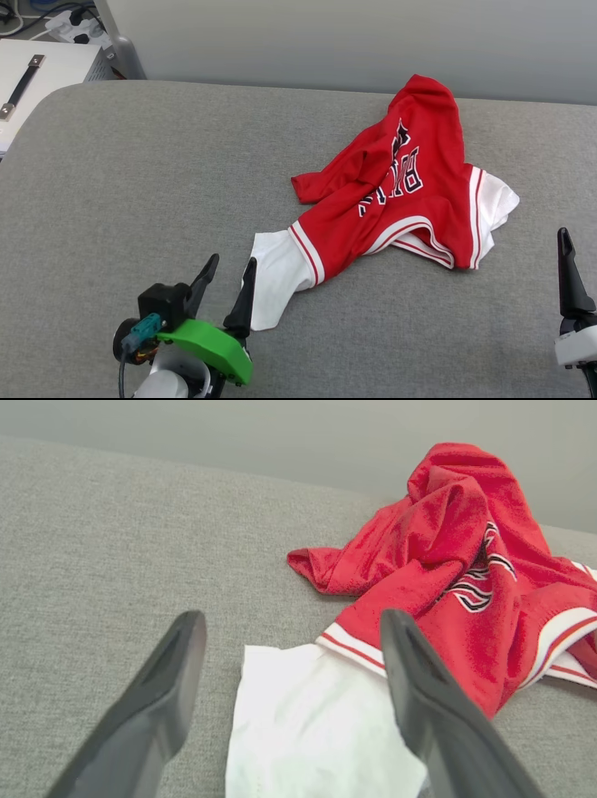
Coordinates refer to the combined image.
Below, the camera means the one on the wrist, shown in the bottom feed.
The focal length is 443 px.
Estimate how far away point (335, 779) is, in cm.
17.1
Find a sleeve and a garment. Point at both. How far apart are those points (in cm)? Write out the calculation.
Sleeve: pixel (312, 773), depth: about 17.3 cm
Garment: pixel (466, 573), depth: about 28.7 cm
Gap across the image: about 13.8 cm
Depth gap = 28.7 - 17.3 = 11.4 cm
Straight-line distance = sqrt(gap across the image^2 + depth gap^2) = sqrt(13.8^2 + 11.4^2) = 17.9 cm
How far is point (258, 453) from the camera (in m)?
0.64
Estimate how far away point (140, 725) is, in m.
0.07
